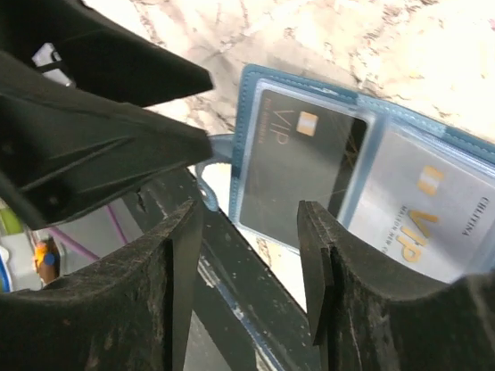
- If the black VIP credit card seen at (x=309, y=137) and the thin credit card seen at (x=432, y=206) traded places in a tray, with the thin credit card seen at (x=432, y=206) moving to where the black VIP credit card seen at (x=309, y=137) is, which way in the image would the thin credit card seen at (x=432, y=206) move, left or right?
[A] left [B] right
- A
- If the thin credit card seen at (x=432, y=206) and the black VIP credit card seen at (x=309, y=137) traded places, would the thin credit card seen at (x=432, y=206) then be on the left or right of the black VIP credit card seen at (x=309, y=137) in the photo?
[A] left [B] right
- A
